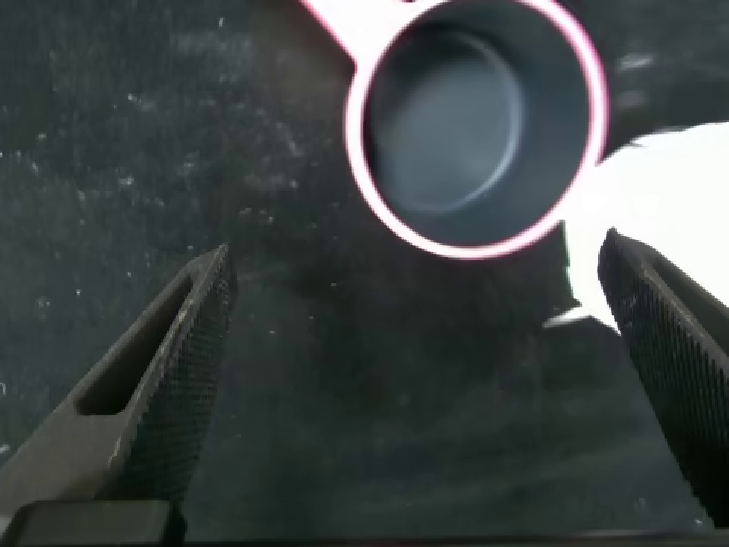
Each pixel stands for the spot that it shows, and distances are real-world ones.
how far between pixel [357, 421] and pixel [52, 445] 182 millimetres
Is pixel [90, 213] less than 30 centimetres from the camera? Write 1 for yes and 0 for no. 1
